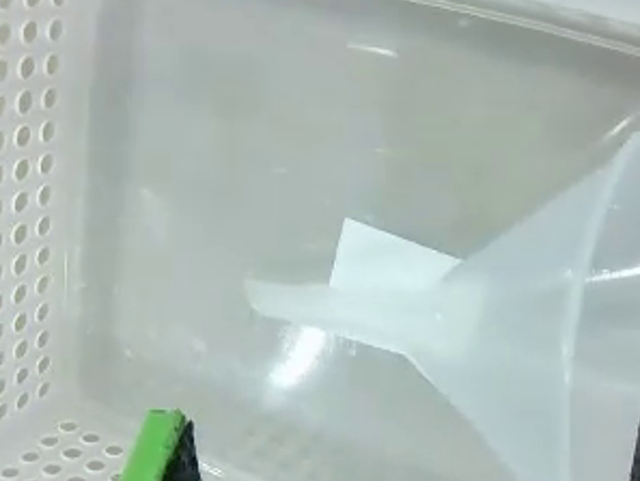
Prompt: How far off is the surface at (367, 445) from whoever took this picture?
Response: Relative to the camera, the surface at (367, 445) sits at a depth of 26.3 cm.

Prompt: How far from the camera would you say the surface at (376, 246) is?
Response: The z-distance from the camera to the surface at (376, 246) is 24.1 cm.

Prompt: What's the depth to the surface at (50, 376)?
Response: The depth at the surface at (50, 376) is 30.9 cm.

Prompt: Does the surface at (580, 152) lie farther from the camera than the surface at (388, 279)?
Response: No.

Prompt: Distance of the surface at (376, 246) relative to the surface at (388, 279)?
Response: The straight-line distance between the surface at (388, 279) and the surface at (376, 246) is 1.1 cm.

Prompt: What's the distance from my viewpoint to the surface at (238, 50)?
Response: The camera sees the surface at (238, 50) at a depth of 24.3 cm.

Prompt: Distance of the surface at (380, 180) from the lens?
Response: Relative to the camera, the surface at (380, 180) sits at a depth of 23.5 cm.

